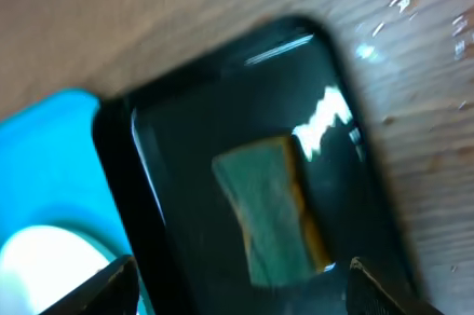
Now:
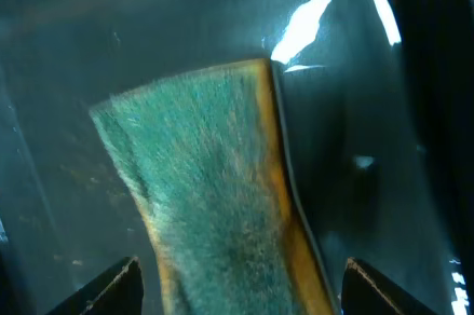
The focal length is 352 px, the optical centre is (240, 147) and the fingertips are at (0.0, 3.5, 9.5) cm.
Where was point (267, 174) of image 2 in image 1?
[290, 190]
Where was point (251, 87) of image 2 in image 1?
[279, 149]
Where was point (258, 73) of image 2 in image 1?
[283, 142]
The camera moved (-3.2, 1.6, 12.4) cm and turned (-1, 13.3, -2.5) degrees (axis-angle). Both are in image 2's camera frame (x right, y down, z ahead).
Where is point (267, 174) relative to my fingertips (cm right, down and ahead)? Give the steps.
Same point in image 1: (290, 190)
Lens distortion: small
With the camera's turn undone = (290, 190) rotated by (1, -13.3, 2.5) degrees = (206, 184)
Parallax in x = 206 - 267 = -61 px
Pixels from centre = 206 - 240 = -34 px
Depth = (focal length * move right - pixels from centre * move ahead) / parallax = (352 * (-3.2) - (-34) * 12.4) / (-61) = (-1126.4 - (-421.6)) / (-61) = -704.8 / (-61) = 11.6 cm
Right of the camera = (x - centre x) * depth / focal length = (267 - 240) * 11.6 / 352 = 0.9 cm
Down from the camera = (y - centre y) * depth / focal length = (174 - 147) * 11.6 / 352 = 0.9 cm
Offset = (right, down, depth) - fingertips = (0.9, 0.9, 11.6) - (0.0, 3.5, 9.5) = (0.9, -2.6, 2.1) cm
Between the fingers? no
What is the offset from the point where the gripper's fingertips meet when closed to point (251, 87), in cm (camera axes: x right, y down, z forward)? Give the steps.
Same point in image 1: (279, 149)
Lens distortion: small
With the camera's turn undone = (279, 149) rotated by (1, -13.3, 2.5) degrees = (197, 143)
Parallax in y = 143 - 87 = 56 px
Pixels from centre = 143 - 147 = -4 px
Depth = (focal length * move down - pixels from centre * move ahead) / parallax = (352 * 1.6 - (-4) * 12.4) / 56 = (563.2 - (-49.6)) / 56 = 612.8 / 56 = 10.9 cm
Right of the camera = (x - centre x) * depth / focal length = (251 - 240) * 10.9 / 352 = 0.3 cm
Down from the camera = (y - centre y) * depth / focal length = (87 - 147) * 10.9 / 352 = -1.9 cm
Offset = (right, down, depth) - fingertips = (0.3, -1.9, 10.9) - (0.0, 3.5, 9.5) = (0.3, -5.4, 1.4) cm
Between the fingers? no
